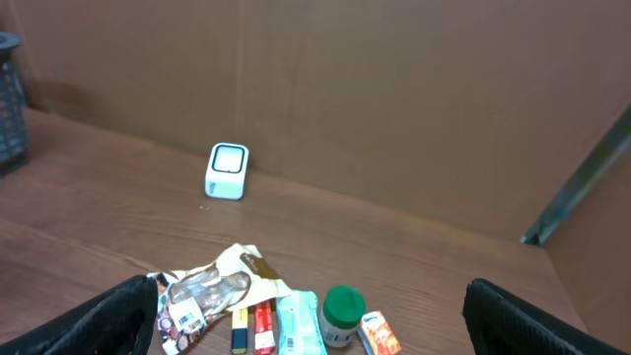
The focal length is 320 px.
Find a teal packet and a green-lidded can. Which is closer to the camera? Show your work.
Teal packet: pixel (297, 306), depth ≈ 55.1 cm
Green-lidded can: pixel (342, 311), depth ≈ 49.6 cm
Depths: 49.6 < 55.1
Closer: green-lidded can
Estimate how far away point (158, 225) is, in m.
0.683
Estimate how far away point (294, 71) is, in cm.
74.1
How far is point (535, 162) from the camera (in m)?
0.713
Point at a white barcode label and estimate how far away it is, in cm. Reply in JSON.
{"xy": [184, 311], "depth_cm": 50.6}
